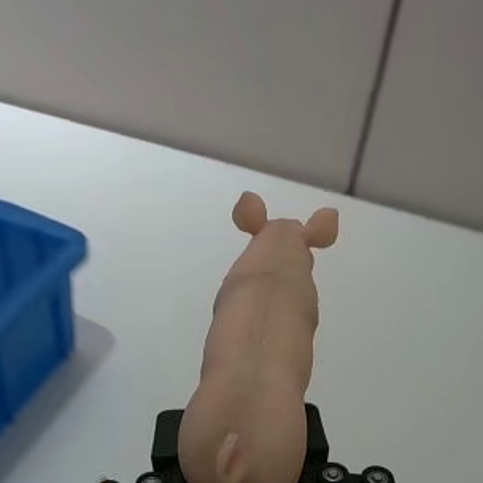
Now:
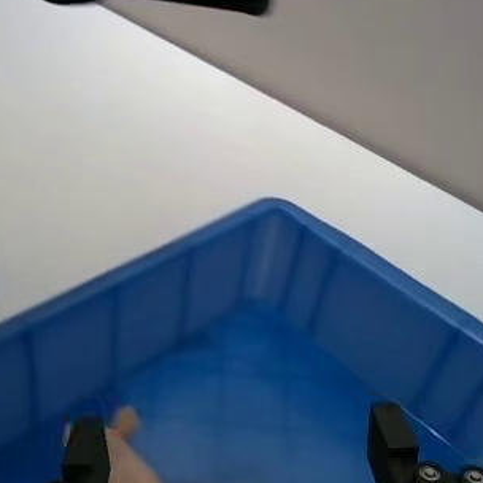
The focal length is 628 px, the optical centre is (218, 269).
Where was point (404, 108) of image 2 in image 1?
[11, 55]
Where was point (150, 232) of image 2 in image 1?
out of view
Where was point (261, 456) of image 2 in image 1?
out of view
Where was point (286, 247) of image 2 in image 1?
out of view
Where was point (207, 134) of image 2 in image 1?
out of view
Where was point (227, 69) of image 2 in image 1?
out of view
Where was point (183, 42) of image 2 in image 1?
out of view
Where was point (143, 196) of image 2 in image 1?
out of view
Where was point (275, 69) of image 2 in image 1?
out of view
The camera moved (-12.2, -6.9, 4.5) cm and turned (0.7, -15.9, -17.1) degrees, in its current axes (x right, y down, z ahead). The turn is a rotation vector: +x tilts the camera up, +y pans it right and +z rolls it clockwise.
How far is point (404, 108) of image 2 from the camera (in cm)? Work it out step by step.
Match in image 1: (11, 55)
Lens distortion: small
Without the rotation = (11, 55) rotated by (-0.7, 15.9, 17.1) degrees = (257, 47)
Shift in x = 257 − 404 = -147 px
Pixels from centre = 257 − 218 = 39 px
Depth = (focal length × move right − pixels from centre × move ahead) ÷ shift = (628 × (-12.2) − 39 × 4.5) ÷ (-147) = (-7661.6 − 175.5) ÷ (-147) = -7837.1 ÷ (-147) = 53.3 cm
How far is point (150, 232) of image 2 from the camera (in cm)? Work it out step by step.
Match in image 1: out of view, so can't triangulate
Depth ≈ 42.4 cm
